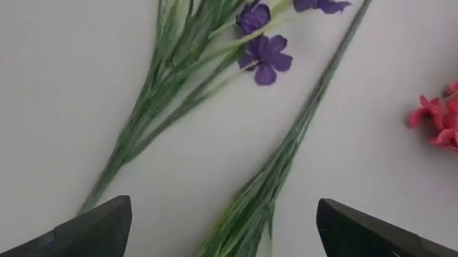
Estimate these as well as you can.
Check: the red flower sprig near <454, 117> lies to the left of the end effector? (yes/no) no
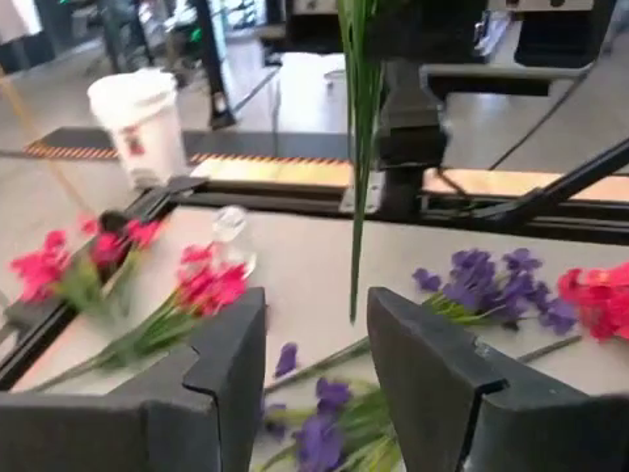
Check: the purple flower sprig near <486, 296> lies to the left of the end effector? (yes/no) no
